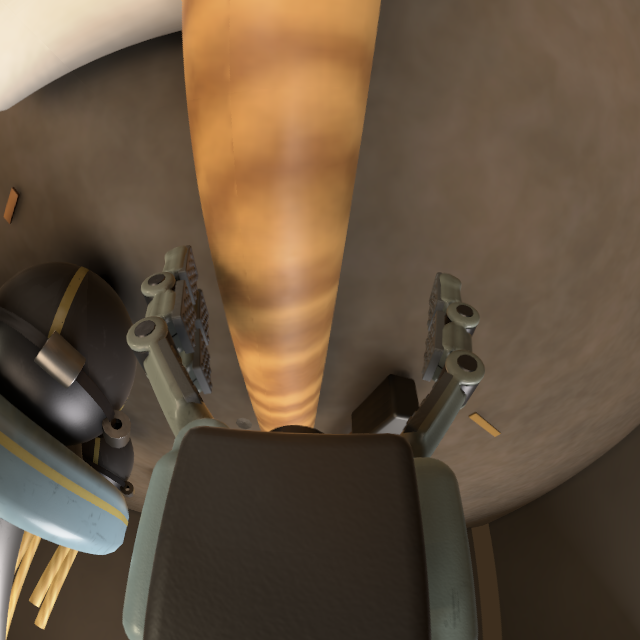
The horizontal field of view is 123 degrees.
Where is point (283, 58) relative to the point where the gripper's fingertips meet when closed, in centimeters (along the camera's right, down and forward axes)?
(-0.8, -5.3, -8.7)

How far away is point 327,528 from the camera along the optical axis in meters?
0.027

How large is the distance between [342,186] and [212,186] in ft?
0.158

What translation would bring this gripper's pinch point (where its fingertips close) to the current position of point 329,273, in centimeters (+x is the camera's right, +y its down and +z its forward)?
(0.7, -0.3, -0.7)

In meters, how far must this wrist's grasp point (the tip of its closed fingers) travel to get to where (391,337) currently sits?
0.189

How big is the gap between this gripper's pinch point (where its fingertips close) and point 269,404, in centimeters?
12.8

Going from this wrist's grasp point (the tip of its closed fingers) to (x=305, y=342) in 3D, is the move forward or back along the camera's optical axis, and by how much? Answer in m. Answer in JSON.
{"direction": "forward", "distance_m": 0.023}

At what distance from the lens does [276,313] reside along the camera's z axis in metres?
0.141

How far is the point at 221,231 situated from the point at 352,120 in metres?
0.065

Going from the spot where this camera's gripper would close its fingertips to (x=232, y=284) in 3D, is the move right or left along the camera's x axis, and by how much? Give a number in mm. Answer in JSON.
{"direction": "left", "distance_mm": 39}

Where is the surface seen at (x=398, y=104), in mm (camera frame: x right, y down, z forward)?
(55, -150, 164)

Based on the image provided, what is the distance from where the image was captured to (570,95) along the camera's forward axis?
0.130m

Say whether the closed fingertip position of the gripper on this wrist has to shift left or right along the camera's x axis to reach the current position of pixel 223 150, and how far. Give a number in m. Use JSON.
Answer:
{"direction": "left", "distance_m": 0.029}

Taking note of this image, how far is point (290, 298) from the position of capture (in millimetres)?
135

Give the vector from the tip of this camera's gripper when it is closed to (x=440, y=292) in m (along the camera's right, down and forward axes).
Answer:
(0.056, 0.006, -0.020)

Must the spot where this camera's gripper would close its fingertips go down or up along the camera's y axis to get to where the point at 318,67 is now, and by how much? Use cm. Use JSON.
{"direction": "up", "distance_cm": 5.3}

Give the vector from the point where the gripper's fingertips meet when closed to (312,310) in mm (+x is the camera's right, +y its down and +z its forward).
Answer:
(-2, 14, 5)

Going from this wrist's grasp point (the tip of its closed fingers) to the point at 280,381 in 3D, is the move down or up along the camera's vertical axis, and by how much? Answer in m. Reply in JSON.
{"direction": "down", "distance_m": 0.060}

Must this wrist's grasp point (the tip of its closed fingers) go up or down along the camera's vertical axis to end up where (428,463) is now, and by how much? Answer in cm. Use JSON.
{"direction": "down", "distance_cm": 4.8}

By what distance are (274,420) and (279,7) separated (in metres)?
0.278
